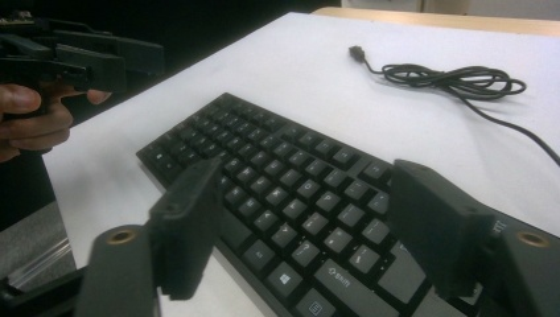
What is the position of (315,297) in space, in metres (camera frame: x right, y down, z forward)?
(0.019, 0.076, 0.156)

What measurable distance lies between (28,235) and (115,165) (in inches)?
50.40

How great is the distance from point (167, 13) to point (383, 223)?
0.56m

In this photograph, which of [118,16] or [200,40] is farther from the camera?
[200,40]

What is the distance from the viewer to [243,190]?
22.3cm

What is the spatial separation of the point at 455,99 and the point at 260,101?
0.687 feet

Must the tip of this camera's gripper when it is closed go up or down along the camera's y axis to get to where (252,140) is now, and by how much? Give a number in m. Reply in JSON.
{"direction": "up", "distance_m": 0.023}

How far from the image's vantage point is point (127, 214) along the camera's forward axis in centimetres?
26.4

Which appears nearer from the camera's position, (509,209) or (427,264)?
(427,264)

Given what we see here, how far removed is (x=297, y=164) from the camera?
229 mm

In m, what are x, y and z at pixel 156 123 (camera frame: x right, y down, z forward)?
(-0.160, -0.046, 0.373)

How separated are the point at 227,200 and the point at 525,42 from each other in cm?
36.7

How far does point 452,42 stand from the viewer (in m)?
0.36

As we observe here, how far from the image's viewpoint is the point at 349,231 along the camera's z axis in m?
0.18

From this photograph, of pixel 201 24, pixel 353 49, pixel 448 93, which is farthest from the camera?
pixel 201 24

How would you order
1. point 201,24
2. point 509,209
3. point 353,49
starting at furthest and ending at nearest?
point 201,24, point 353,49, point 509,209

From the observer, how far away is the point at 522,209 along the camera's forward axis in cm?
18.4

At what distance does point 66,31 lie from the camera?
24.8 cm

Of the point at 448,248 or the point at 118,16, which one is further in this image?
the point at 118,16

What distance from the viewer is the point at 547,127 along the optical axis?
227 mm

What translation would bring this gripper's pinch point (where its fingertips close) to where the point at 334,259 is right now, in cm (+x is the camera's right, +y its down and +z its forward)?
(2.4, 5.4, 5.8)

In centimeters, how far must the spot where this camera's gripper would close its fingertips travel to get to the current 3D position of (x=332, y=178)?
10.2

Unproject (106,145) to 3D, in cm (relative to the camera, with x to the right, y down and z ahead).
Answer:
(-22.0, -1.6, 36.2)

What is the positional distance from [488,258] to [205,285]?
0.583ft

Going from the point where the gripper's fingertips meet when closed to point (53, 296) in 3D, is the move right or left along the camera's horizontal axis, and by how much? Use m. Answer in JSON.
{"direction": "left", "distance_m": 0.057}

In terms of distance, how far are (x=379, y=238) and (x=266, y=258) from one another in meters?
0.07

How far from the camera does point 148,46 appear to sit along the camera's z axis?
0.822 ft
